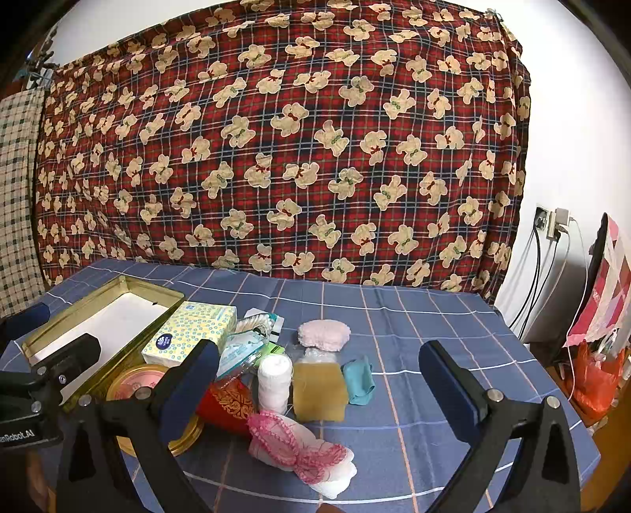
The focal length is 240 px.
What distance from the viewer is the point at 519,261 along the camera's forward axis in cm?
56.1

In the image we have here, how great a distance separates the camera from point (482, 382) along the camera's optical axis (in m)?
0.286

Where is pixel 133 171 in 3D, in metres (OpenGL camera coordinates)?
(-0.465, 0.254, -0.440)

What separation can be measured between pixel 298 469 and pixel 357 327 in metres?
0.286

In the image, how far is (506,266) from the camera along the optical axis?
1.727 ft

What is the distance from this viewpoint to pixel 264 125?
0.423 meters

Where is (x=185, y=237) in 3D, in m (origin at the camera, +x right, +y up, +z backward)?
(-0.323, 0.084, -0.525)

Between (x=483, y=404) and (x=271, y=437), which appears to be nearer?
(x=483, y=404)

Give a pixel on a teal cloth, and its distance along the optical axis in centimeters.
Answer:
[358,379], 27.6 centimeters

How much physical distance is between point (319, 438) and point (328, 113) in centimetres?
54.0

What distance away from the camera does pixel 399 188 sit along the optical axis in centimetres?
50.0

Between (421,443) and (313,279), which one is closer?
(421,443)

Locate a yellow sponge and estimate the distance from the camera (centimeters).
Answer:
[320, 390], 23.6 centimeters

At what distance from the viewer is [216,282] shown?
20.24 inches

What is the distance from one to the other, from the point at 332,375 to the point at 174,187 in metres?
0.512

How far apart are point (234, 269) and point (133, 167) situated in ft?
1.291

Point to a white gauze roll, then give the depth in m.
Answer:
(273, 381), 0.206 m

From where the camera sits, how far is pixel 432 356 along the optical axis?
0.091m

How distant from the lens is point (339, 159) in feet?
1.530

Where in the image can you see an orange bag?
[595, 379]
